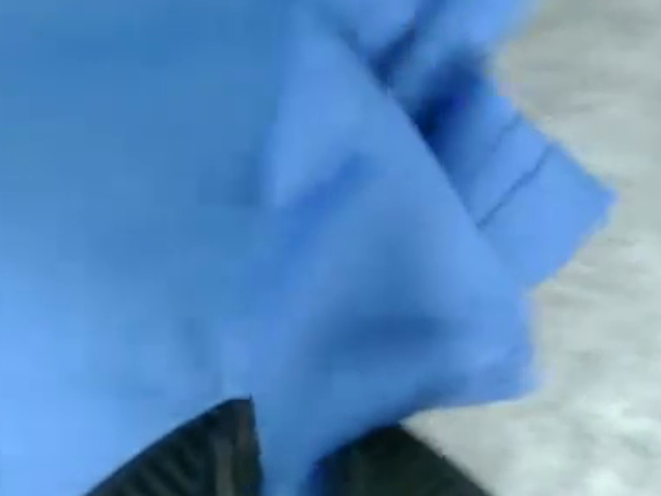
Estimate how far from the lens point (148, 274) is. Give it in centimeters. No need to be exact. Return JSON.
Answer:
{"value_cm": 14}
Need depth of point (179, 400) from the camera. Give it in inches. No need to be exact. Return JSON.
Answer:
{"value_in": 6}
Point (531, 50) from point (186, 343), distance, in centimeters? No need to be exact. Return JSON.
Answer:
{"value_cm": 8}
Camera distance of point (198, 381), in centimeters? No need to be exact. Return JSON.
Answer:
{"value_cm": 15}
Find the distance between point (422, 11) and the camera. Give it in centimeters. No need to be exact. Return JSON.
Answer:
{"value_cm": 13}
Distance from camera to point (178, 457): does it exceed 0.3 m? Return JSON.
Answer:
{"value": false}
